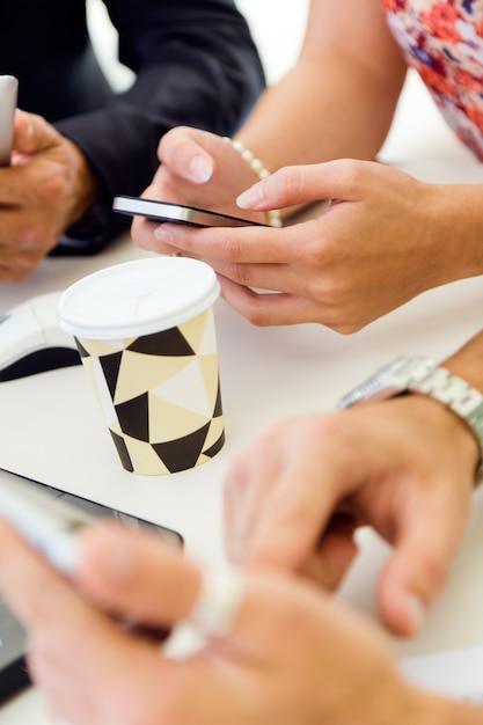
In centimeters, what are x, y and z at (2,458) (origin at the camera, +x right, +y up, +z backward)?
(-18, -7, -60)

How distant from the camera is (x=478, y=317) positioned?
2.23 ft

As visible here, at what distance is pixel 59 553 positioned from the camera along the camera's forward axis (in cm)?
28

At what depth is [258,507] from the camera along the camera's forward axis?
1.16ft

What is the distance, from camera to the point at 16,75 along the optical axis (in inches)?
44.7

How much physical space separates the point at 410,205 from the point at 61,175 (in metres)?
0.42

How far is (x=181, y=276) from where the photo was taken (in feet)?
1.75

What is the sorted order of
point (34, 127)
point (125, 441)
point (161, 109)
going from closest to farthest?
point (125, 441) → point (34, 127) → point (161, 109)

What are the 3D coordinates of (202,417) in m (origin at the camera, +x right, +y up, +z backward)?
(-0.03, -0.04, -0.54)

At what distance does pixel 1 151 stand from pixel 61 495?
43 cm

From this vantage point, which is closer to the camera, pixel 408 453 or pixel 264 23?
pixel 408 453

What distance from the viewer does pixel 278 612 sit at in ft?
0.87

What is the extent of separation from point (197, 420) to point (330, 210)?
0.21 m

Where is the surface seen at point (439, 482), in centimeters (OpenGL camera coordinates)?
(10, -6, -39)

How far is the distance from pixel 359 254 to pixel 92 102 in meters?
0.80

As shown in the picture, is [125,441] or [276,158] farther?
[276,158]

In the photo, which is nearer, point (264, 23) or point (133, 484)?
point (133, 484)

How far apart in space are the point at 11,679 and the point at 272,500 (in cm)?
17

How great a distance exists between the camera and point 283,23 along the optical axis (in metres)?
2.48

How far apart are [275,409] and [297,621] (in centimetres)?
33

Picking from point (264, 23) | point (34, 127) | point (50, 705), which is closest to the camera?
point (50, 705)

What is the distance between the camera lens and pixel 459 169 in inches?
36.9

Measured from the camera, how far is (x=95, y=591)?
254mm
